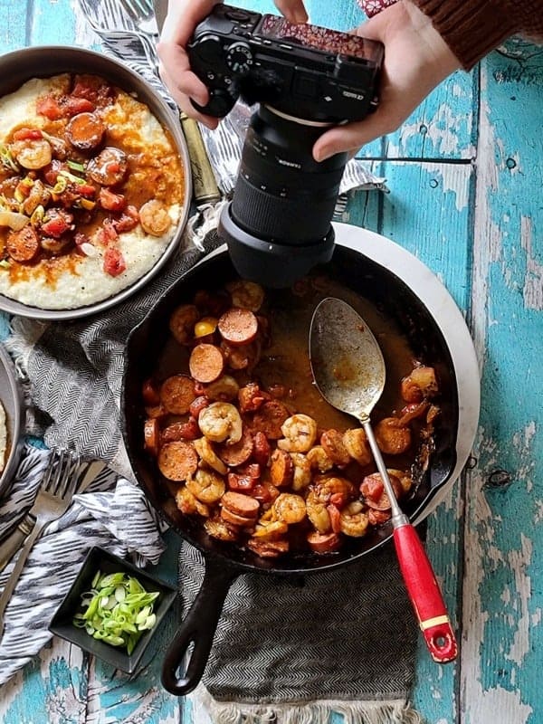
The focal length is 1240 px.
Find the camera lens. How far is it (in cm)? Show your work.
Location: (281, 201)
Edges: (271, 286), (290, 118)
Apparent size = √((290 − 271)² + (286 − 118)²) = 169 px
Actual size ≈ 12.2 cm
Depth = focal length × actual size / apparent size = 1240 × 12.2 / 169 = 89.5 cm
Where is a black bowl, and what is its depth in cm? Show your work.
Location: (85, 585)
Edges: (90, 652), (129, 563)
Apparent size = √((129 − 90)² + (652 − 563)²) = 97 px
Actual size ≈ 8.9 cm
Depth = focal length × actual size / apparent size = 1240 × 8.9 / 97 = 113.8 cm
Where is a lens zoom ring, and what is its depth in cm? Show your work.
Location: (282, 214)
Edges: (232, 206), (329, 221)
Apparent size = √((329 − 232)² + (221 − 206)²) = 98 px
Actual size ≈ 7.2 cm
Depth = focal length × actual size / apparent size = 1240 × 7.2 / 98 = 91.1 cm
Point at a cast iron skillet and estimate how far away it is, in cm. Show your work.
Location: (230, 553)
Edges: (165, 687), (382, 267)
Apparent size = √((382 − 165)² + (687 − 267)²) = 473 px
Actual size ≈ 40.8 cm
Depth = focal length × actual size / apparent size = 1240 × 40.8 / 473 = 107.0 cm
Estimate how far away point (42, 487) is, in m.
1.157
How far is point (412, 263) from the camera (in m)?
1.125
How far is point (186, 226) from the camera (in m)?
1.147
